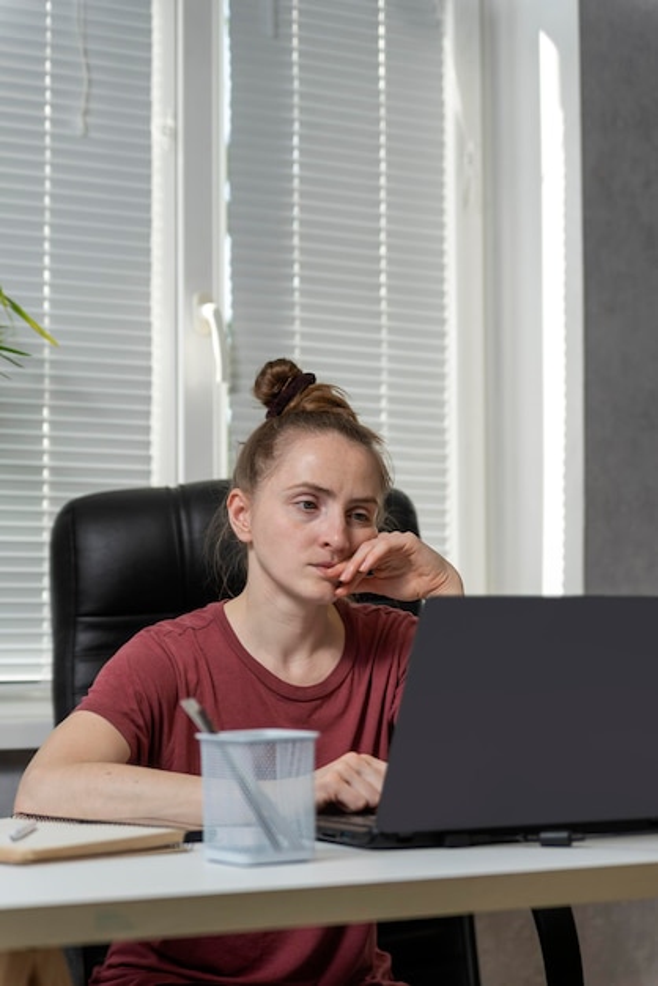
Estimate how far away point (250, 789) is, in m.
1.024
